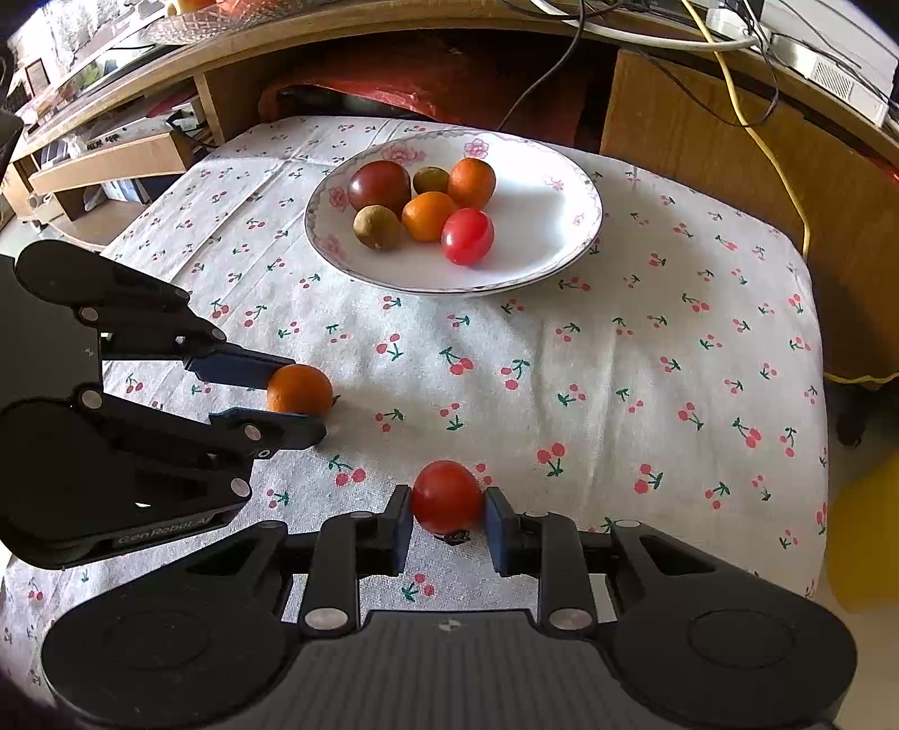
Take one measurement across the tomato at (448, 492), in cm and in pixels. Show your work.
Actual span ≈ 2.5 cm
Edges: (448, 460), (448, 534)
Span in the image = 534 - 460 = 74 px
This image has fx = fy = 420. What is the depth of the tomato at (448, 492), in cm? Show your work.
Distance = focal length * actual span / span in the image = 420 * 2.5 / 74 = 14.2 cm
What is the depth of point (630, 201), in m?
0.26
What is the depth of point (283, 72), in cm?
34.8
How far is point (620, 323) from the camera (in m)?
0.21
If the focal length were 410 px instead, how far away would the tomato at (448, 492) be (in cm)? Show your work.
Distance = focal length * actual span / span in the image = 410 * 2.5 / 74 = 13.9 cm
